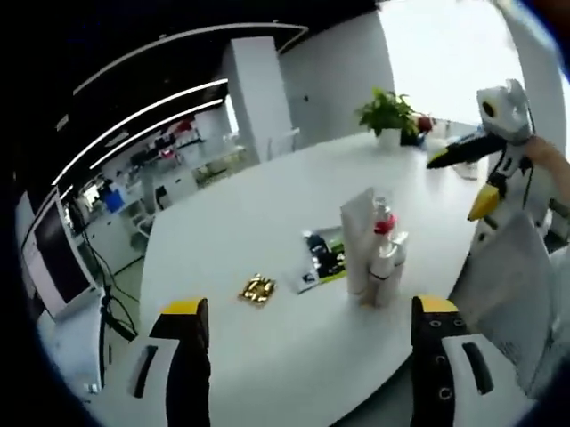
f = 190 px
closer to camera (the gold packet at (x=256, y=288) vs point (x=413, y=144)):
gold packet at (x=256, y=288)
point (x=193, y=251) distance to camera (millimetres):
486
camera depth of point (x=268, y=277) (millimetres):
364
